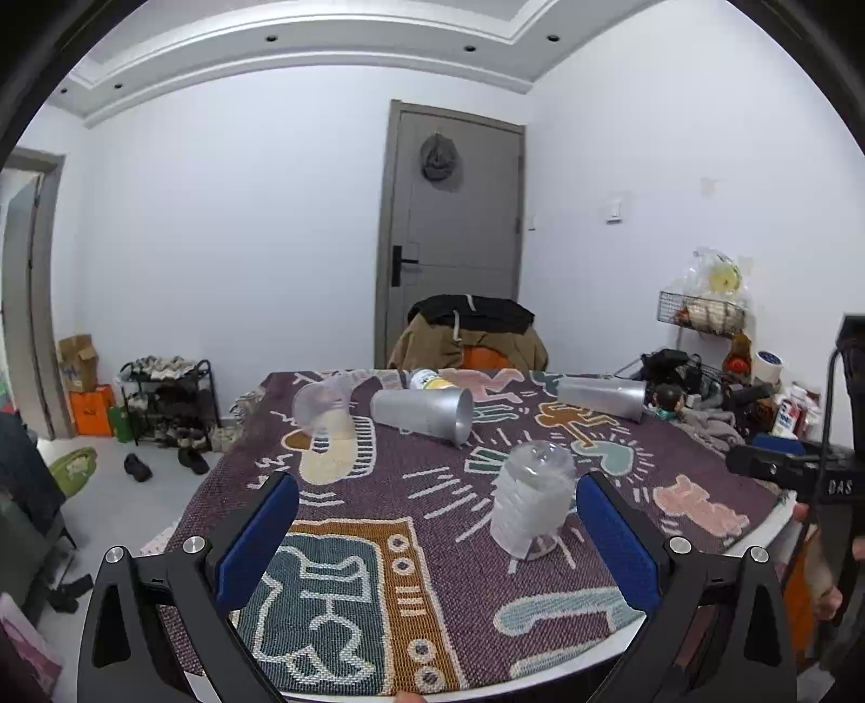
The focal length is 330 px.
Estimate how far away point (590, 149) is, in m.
1.189
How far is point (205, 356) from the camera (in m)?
1.650
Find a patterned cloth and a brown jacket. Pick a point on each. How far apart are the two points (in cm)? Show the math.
Patterned cloth: pixel (388, 587), depth ≈ 23.7 cm
Brown jacket: pixel (425, 345), depth ≈ 125.2 cm
Gap across the image ≈ 29.1 cm
Depth gap = 125.2 − 23.7 = 101.5 cm
Straight-line distance = √(gap across the image² + depth gap²) = √(29.1² + 101.5²) = 105.6 cm
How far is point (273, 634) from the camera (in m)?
0.168
